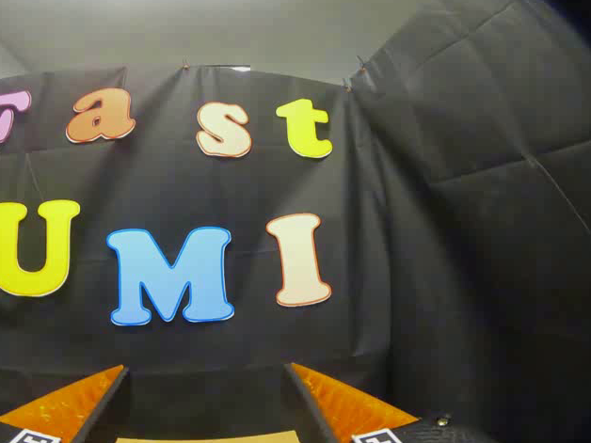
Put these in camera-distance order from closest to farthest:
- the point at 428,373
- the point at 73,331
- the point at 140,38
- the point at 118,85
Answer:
1. the point at 73,331
2. the point at 428,373
3. the point at 118,85
4. the point at 140,38

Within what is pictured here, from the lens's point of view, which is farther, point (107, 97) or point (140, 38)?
point (140, 38)

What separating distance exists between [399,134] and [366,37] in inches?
35.51

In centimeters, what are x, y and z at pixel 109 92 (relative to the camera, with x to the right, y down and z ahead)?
(-55.6, -50.2, 78.3)

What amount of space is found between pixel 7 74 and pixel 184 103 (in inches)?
39.80

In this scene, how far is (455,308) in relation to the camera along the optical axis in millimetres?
676

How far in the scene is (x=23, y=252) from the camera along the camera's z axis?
0.575m

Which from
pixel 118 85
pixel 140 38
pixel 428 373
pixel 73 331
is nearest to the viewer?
pixel 73 331

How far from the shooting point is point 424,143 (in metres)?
0.801

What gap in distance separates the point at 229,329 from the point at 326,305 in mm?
279

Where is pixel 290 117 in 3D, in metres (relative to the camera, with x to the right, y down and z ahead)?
(0.000, -0.396, 0.977)

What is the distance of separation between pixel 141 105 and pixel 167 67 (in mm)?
218

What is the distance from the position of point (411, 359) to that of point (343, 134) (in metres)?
0.831

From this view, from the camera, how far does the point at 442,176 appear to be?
2.458 ft

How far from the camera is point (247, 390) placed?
0.701 m

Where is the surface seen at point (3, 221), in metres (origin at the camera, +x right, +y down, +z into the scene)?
(-0.787, -0.024, 0.567)

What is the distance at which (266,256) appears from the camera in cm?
81.4

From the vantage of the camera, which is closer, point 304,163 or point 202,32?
point 304,163

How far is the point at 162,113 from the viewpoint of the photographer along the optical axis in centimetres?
81.9

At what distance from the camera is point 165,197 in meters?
0.757

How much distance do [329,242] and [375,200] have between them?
22.6 cm

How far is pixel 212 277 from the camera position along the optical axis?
29.34 inches

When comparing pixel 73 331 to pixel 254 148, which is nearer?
pixel 73 331
